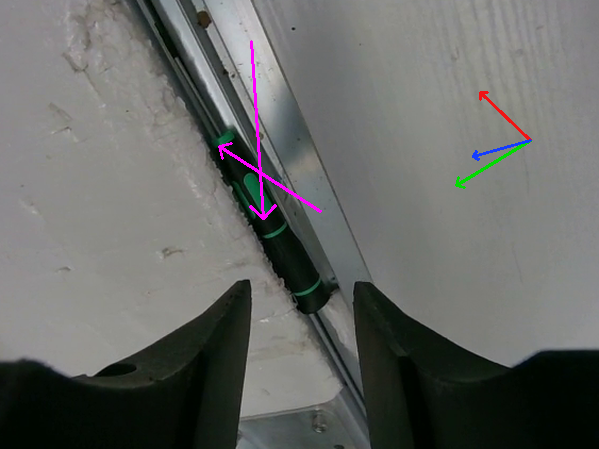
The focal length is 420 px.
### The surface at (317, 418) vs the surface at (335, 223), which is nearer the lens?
surface at (335, 223)

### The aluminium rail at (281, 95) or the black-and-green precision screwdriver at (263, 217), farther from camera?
black-and-green precision screwdriver

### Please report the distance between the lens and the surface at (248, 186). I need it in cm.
17.7

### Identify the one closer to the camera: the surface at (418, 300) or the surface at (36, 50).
surface at (36, 50)

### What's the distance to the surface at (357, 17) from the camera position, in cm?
13.6

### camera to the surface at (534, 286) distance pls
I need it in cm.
18.5

